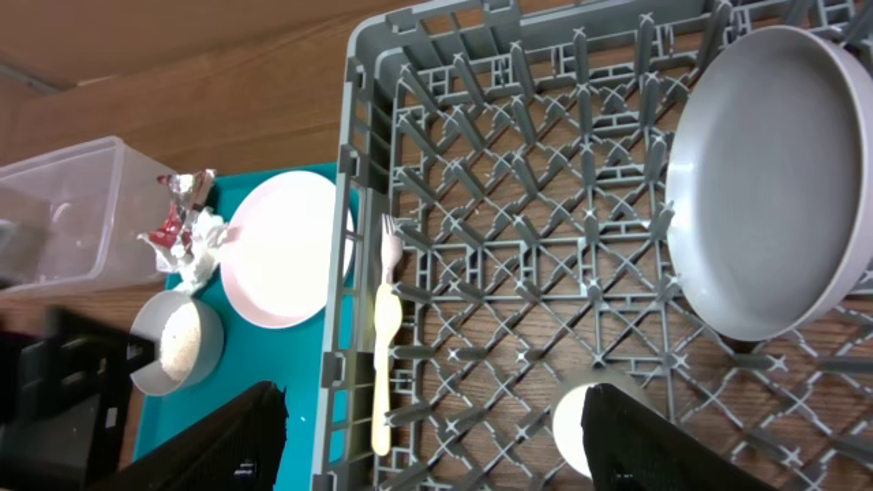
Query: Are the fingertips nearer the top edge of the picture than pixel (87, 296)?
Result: Nope.
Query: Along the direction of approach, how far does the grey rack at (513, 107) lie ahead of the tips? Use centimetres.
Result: Approximately 35.0 cm.
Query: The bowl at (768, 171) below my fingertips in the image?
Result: Nope.
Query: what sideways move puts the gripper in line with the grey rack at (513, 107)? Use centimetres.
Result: 7.2 cm right, approximately.
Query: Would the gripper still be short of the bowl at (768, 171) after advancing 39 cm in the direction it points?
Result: nope
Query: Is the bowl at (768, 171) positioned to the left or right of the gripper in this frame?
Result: right
